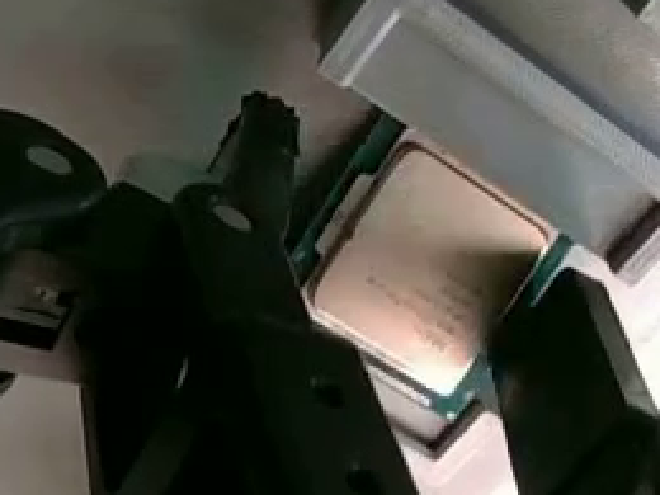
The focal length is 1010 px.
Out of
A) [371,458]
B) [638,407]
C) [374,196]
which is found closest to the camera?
[371,458]

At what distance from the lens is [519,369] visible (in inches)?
5.93

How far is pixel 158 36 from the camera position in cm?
14.8

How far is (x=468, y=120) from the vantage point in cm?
14.1

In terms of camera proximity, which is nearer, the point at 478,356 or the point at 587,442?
the point at 587,442

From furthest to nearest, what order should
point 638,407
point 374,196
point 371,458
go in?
point 374,196 → point 638,407 → point 371,458

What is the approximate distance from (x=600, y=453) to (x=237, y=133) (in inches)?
2.55

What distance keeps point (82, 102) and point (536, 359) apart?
3.07 inches

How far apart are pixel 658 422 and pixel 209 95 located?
79 millimetres

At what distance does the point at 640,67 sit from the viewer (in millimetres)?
148

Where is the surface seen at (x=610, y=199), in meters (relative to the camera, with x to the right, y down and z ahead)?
(0.041, -0.007, 0.148)

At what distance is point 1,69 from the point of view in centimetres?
15.1

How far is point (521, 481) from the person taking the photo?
0.138m

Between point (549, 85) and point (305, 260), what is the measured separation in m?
0.044

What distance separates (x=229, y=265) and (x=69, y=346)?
0.020 meters

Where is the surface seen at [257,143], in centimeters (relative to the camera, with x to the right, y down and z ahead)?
(-1.0, -1.4, 13.6)

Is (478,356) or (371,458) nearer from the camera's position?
(371,458)

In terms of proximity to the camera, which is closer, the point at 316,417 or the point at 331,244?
the point at 316,417

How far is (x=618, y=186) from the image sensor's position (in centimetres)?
14.7

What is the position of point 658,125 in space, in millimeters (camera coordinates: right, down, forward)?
(50, -18, 152)

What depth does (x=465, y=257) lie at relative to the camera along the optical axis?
0.496 ft

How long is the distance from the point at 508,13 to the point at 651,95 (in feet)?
0.082

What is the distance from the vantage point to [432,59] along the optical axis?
138 mm
